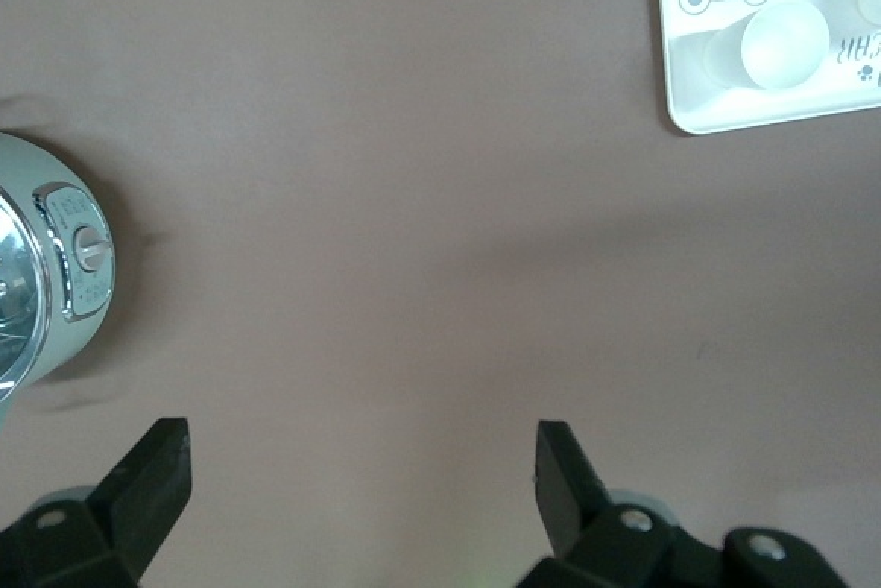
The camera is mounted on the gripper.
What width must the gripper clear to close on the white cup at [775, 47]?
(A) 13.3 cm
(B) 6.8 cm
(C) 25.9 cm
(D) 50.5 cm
(B) 6.8 cm
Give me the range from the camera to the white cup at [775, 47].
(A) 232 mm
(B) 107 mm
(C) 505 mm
(C) 505 mm
